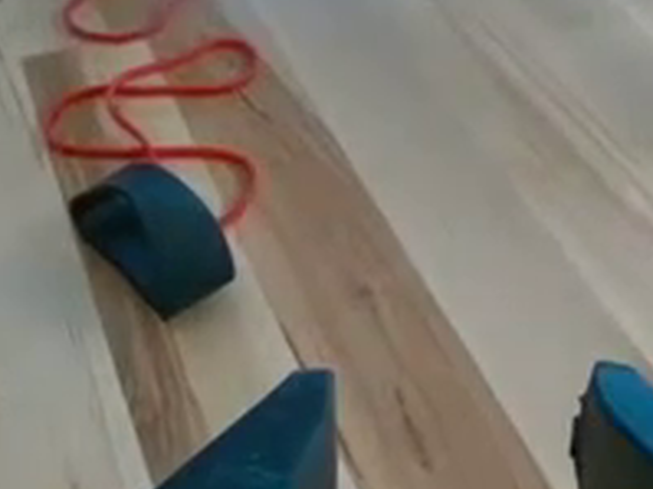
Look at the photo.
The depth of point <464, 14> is 15.9 in.
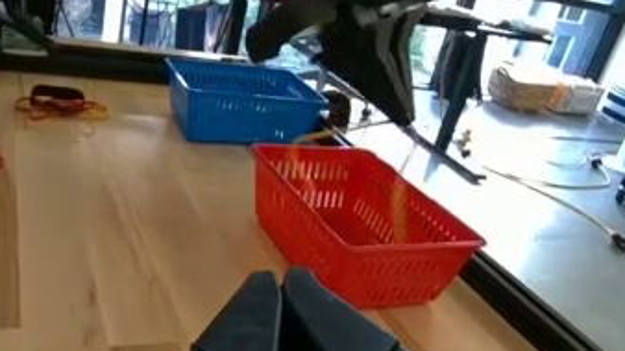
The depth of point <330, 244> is 14.5 in.
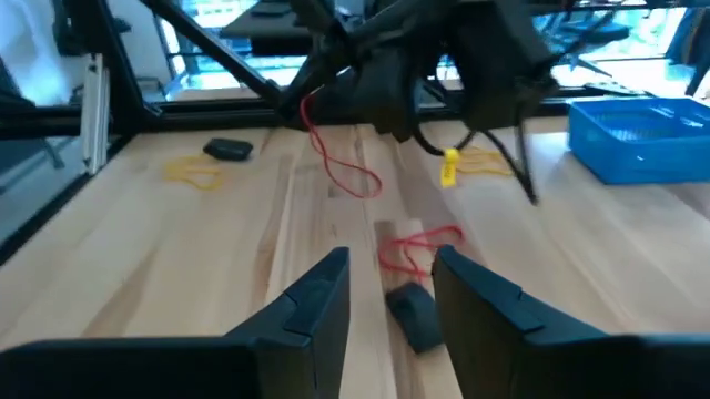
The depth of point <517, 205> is 14.0 in.
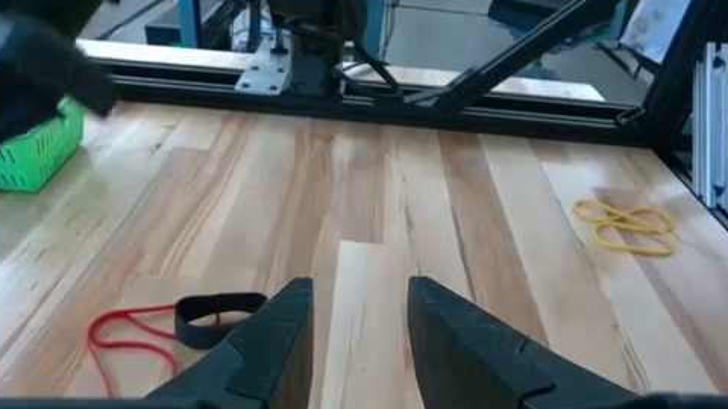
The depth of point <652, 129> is 21.0 in.
